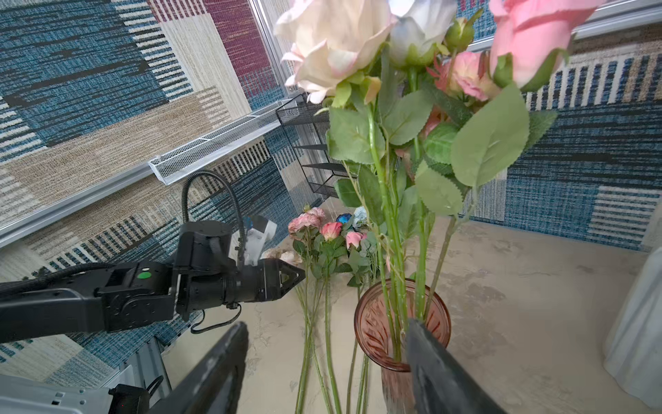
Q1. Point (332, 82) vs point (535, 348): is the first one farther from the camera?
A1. no

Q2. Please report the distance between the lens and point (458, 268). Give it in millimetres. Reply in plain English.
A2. I'd say 522 millimeters.

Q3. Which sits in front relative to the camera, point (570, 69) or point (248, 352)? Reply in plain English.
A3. Closer: point (570, 69)

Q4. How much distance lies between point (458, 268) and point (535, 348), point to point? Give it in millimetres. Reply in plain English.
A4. roughly 178 millimeters

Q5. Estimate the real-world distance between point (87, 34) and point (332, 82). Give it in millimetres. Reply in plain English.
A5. Looks like 671 millimeters.

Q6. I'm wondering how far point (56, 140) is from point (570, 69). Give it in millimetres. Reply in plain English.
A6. approx 988 millimeters

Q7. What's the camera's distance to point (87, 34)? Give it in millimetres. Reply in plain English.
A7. Depth: 499 millimeters.

